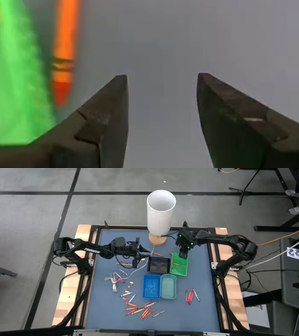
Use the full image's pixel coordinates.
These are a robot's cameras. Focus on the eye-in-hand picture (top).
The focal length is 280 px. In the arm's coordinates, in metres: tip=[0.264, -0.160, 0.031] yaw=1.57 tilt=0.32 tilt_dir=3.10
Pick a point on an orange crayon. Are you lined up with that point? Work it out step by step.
Orange crayon: at (66, 11)
Spot straight below the gripper: (153, 76)
Offset right in the image ≈ -0.045 m
Offset up in the image ≈ 0.034 m
Image right, in the arm's axes = (cos(yaw), sin(yaw)) = (cos(1.57), sin(1.57)) = (0.001, 1.000)
Image up, in the arm's axes = (-sin(yaw), cos(yaw)) = (-1.000, 0.001)
Move = offset right × image right + offset up × image up = -0.045 × (0.001, 1.000) + 0.034 × (-1.000, 0.001) = (-0.034, -0.045) m
Target = tip + move = (0.264, -0.160) + (-0.034, -0.045) = (0.230, -0.205) m
Length of the move = √((-0.034)² + (-0.045)²) = 0.056 m
Lined up (within 0.02 m)? 0.056 ≥ 0.02, so no
